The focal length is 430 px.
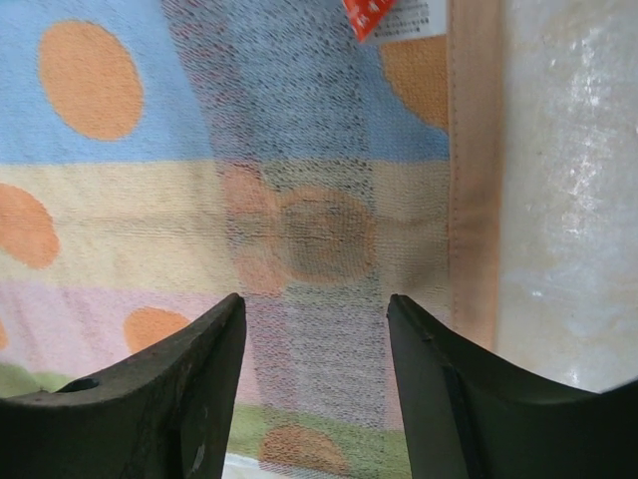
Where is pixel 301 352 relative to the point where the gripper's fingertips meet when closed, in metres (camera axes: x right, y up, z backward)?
(-0.008, -0.027, -0.038)

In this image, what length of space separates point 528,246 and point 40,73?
0.192m

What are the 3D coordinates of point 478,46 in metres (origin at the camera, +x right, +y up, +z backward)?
(0.045, 0.054, -0.120)

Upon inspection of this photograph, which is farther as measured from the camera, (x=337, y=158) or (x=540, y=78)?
(x=337, y=158)

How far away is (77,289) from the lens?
0.706 feet

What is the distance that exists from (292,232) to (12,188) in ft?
0.453

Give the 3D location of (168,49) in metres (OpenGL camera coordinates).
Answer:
(-0.051, 0.065, -0.149)

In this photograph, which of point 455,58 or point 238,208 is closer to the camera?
point 455,58

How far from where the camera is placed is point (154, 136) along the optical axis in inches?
6.50

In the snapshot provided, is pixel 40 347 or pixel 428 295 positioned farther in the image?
pixel 40 347

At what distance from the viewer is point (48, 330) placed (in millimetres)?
237

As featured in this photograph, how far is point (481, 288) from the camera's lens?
149 mm

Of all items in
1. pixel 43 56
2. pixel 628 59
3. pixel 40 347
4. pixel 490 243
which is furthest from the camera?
pixel 40 347

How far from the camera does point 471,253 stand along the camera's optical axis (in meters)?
0.145

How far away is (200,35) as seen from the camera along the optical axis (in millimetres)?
144

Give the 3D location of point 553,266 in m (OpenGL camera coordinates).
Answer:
(0.077, -0.009, -0.138)

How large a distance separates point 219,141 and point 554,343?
0.139m

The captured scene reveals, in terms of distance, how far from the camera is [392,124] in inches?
5.34

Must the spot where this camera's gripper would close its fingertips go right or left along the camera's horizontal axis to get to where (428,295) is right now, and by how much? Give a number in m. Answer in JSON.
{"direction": "right", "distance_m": 0.040}

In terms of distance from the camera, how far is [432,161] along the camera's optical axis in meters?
0.136

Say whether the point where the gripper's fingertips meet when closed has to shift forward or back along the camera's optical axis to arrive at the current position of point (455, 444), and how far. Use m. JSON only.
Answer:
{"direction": "back", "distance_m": 0.074}

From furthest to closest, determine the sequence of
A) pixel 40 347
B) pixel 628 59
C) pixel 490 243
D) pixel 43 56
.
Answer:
pixel 40 347, pixel 43 56, pixel 490 243, pixel 628 59

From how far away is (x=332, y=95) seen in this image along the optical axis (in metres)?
0.138

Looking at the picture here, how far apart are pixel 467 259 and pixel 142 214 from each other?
13.1 centimetres

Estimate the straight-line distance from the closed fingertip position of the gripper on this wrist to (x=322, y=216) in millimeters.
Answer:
31

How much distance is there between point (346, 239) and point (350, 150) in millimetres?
33

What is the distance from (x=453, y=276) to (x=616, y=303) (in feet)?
0.172
